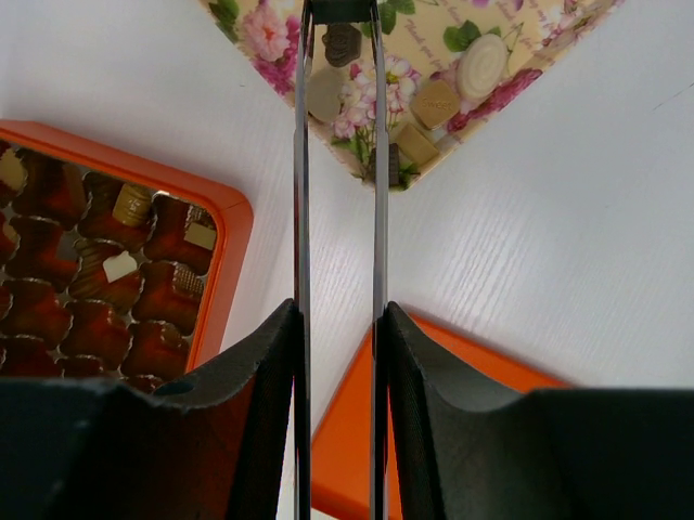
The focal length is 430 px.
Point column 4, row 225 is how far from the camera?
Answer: 11.5 in.
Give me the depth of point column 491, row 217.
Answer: 11.1 in.
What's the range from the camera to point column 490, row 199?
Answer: 11.0 in.
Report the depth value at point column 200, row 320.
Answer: 10.0 in.
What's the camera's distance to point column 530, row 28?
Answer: 9.9 in.
